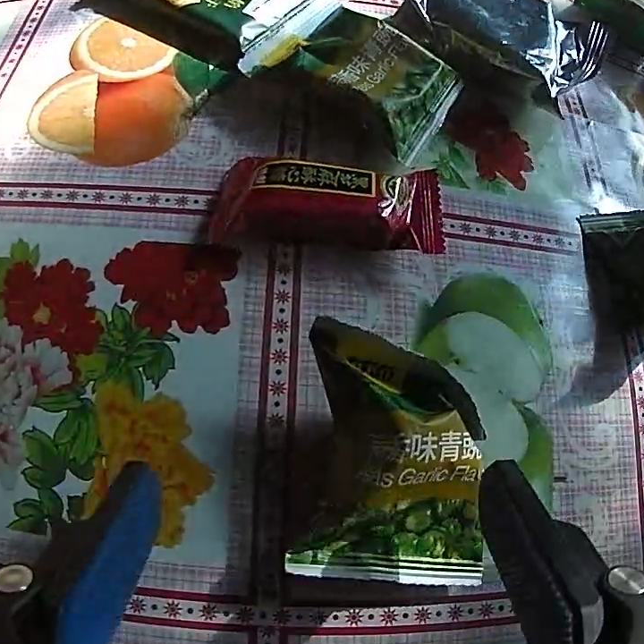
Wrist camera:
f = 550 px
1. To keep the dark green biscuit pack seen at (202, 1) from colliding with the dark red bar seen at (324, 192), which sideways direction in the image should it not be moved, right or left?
right
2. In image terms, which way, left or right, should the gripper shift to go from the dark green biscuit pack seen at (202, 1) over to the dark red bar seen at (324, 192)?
right
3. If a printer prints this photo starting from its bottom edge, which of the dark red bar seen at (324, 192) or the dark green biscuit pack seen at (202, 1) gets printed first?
the dark red bar
